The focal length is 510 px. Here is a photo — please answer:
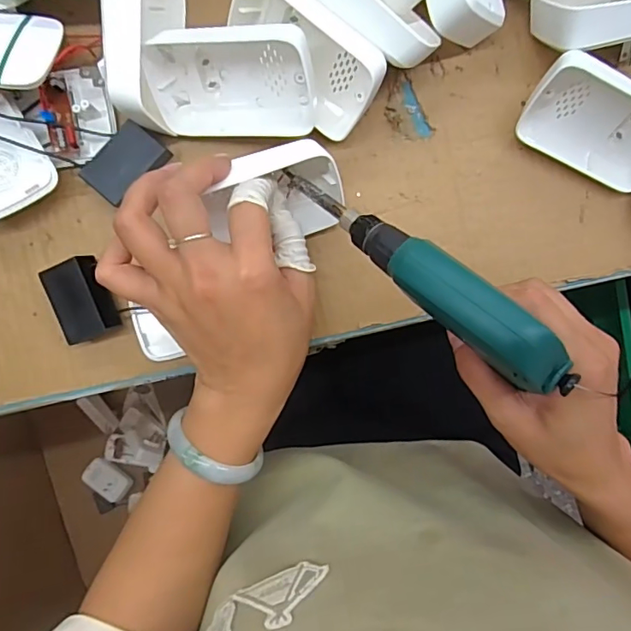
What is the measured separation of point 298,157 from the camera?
286 mm

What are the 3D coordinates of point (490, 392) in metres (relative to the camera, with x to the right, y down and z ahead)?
(0.098, 0.043, 0.275)

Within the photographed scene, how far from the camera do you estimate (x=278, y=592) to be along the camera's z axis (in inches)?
9.34

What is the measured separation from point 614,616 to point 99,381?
31.9 centimetres

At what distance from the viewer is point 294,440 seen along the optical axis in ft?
1.728

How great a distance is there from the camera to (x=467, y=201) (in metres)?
0.334

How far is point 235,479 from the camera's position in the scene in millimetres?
303

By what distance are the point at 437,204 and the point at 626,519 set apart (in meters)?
0.228

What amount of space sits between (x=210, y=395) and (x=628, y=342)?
28.10 inches

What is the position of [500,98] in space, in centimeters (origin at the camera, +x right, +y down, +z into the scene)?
(12.7, -14.8, 33.2)

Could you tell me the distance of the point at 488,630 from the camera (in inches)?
8.27

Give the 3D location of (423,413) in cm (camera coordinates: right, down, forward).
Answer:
(10.4, 9.3, 47.4)

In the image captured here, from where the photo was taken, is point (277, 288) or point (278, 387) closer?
point (277, 288)

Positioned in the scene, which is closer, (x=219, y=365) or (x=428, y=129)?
(x=219, y=365)

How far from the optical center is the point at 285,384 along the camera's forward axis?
29.4 cm

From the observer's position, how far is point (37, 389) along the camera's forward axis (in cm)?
34.6

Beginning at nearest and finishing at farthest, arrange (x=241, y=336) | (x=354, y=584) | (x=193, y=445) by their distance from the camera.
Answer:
(x=354, y=584) < (x=241, y=336) < (x=193, y=445)

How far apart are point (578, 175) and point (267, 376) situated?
247 millimetres

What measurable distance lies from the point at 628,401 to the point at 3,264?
837 millimetres

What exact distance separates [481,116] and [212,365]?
23.9 centimetres

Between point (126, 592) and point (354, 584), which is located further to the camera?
point (126, 592)

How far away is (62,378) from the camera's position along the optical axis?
0.343 m

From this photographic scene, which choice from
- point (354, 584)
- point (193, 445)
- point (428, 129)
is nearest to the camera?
point (354, 584)
